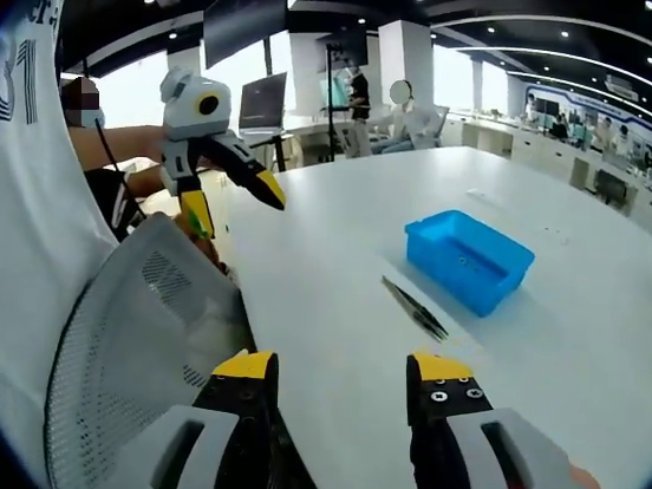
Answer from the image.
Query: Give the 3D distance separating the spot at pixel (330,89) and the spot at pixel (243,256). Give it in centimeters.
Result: Around 178.8cm.
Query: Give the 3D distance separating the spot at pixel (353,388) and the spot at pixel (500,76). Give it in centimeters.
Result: Around 662.0cm.
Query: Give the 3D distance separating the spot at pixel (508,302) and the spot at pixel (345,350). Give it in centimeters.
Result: Around 22.3cm.
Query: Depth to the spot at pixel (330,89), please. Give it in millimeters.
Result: Around 1692mm.
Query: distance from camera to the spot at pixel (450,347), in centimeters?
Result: Around 22.7cm.
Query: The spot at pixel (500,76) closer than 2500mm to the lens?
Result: No.
